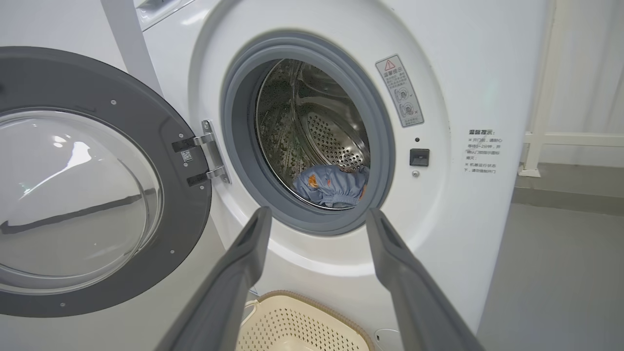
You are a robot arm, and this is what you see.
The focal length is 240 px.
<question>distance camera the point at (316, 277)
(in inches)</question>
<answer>18.2 inches</answer>
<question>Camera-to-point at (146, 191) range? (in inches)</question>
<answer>16.3 inches</answer>
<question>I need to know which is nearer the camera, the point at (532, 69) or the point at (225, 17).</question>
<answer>the point at (532, 69)</answer>
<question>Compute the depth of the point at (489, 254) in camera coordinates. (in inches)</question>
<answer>10.7 inches</answer>
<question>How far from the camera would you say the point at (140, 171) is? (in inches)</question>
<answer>15.7 inches</answer>
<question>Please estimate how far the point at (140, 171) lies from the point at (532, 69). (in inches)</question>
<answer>20.8 inches</answer>
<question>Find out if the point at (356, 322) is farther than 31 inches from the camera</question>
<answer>no</answer>
